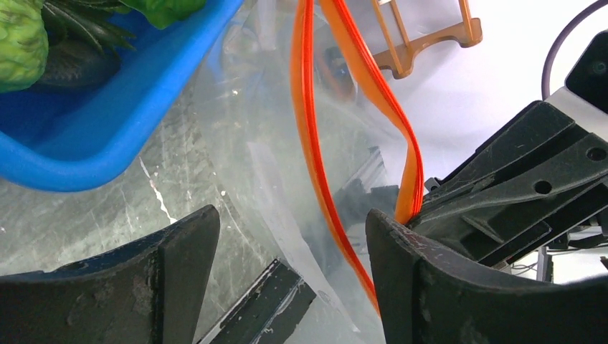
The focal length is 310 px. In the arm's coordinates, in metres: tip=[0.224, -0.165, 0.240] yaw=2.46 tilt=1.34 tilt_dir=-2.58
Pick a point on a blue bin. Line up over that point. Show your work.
Blue bin: at (74, 136)
Going straight down, the gripper lands at: (89, 233)
Offset right in the image ≈ -0.046 m
Offset up in the image ≈ 0.066 m
Image right, in the arm's axes = (cos(yaw), sin(yaw)) = (cos(2.46), sin(2.46)) = (-0.777, 0.630)
Image up, in the arm's axes = (-sin(yaw), cos(yaw)) = (-0.630, -0.777)
Move = offset right * image right + offset up * image up = -0.046 * (-0.777, 0.630) + 0.066 * (-0.630, -0.777) = (-0.006, -0.080) m
New position = tip + move = (0.224, -0.165) + (-0.006, -0.080) = (0.218, -0.245) m
Length of the move = sqrt((-0.006)^2 + (-0.080)^2) = 0.080 m
Already lined up (within 0.02 m)? 0.080 >= 0.02, so no
